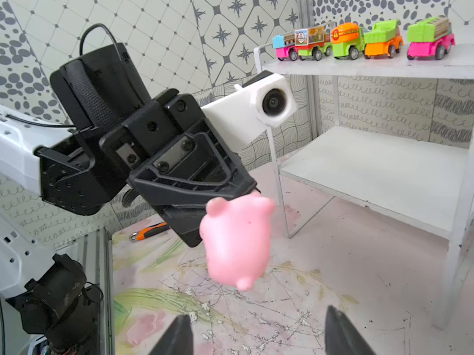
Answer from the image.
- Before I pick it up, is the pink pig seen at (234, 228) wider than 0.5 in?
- yes
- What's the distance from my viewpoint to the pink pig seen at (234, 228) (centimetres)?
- 12.0 cm
